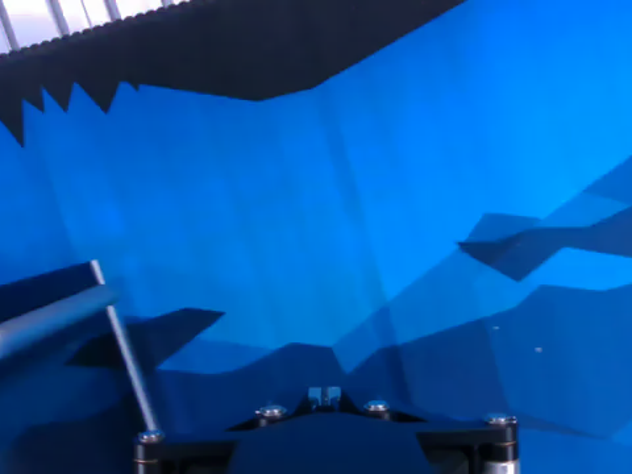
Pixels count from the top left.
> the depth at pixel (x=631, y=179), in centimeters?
around 41.8 centimeters
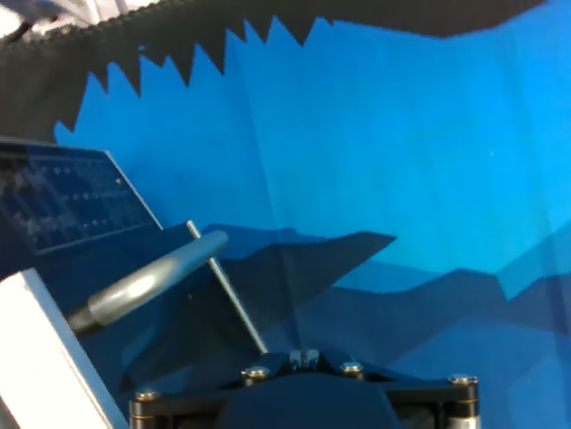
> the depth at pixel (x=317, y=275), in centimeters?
around 43.6 centimeters
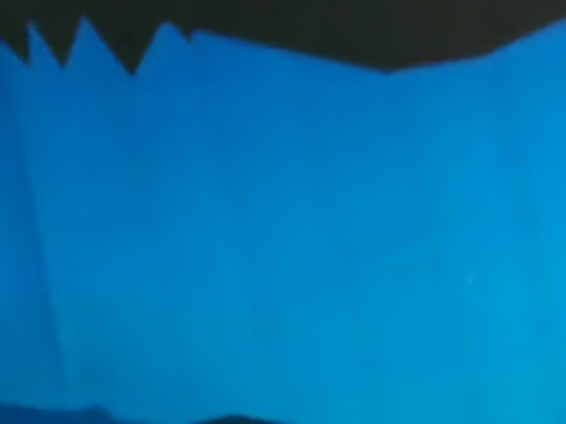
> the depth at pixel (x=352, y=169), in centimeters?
around 45.1 centimeters
